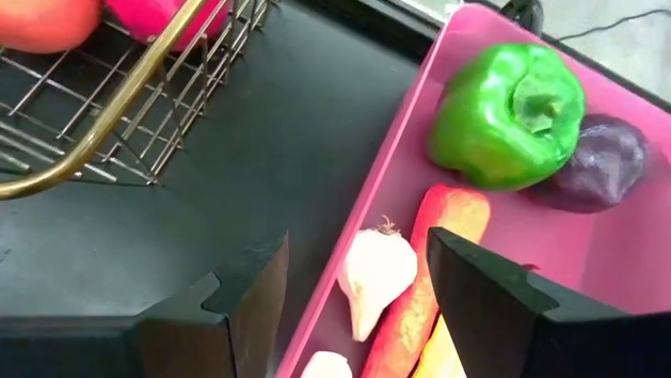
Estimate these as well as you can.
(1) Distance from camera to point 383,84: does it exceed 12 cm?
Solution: yes
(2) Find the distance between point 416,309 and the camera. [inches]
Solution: Somewhere near 8 in.
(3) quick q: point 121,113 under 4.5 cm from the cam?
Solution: no
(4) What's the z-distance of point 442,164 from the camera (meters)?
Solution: Around 0.22 m.
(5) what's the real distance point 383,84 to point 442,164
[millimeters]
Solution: 77 mm or so.
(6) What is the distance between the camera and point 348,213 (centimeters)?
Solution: That's 23 cm.
